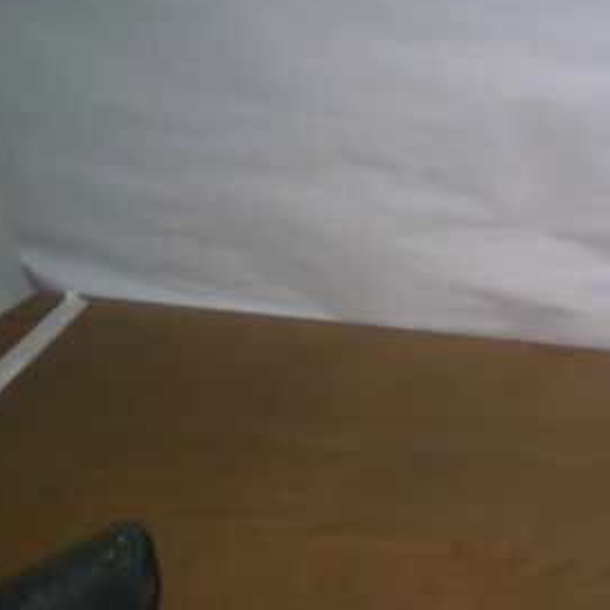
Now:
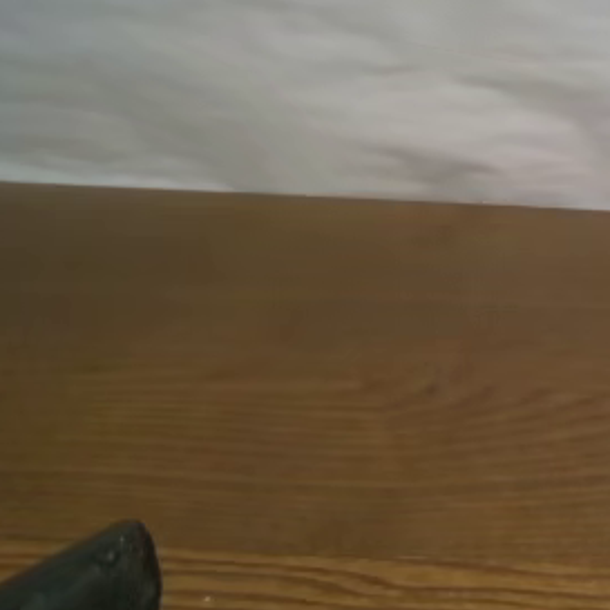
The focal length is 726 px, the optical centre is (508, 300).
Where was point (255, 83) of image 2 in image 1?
[365, 230]
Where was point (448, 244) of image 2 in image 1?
[532, 391]
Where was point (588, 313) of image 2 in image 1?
out of view
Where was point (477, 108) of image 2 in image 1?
[565, 260]
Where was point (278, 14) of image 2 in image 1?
[389, 173]
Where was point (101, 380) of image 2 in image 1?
[221, 527]
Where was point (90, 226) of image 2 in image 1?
[212, 355]
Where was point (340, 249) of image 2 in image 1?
[433, 392]
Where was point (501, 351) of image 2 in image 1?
[580, 519]
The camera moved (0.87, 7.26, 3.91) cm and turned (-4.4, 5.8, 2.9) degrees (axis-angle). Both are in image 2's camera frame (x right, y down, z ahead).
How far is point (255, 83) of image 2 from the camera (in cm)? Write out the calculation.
In image 1: (365, 230)
Lens distortion: small
With the camera's turn undone = (365, 230) rotated by (4.4, -5.8, -2.9) degrees = (280, 180)
Disparity in y = 180 - 83 = 97 px
Pixels from centre = 180 - 300 = -120 px
Depth = (focal length · move down - pixels from centre · move ahead) / disparity = (726 · 7.26 - (-120) · 3.91) / 97 = (5270.76 - (-469.2)) / 97 = 5739.96 / 97 = 59.2 cm
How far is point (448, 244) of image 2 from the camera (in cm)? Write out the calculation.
In image 1: (532, 391)
Lens distortion: small
With the camera's turn undone = (532, 391) rotated by (4.4, -5.8, -2.9) degrees = (462, 335)
Disparity in y = 335 - 244 = 91 px
Pixels from centre = 335 - 300 = 35 px
Depth = (focal length · move down - pixels from centre · move ahead) / disparity = (726 · 7.26 - 35 · 3.91) / 91 = (5270.76 - 136.85) / 91 = 5133.91 / 91 = 56.4 cm
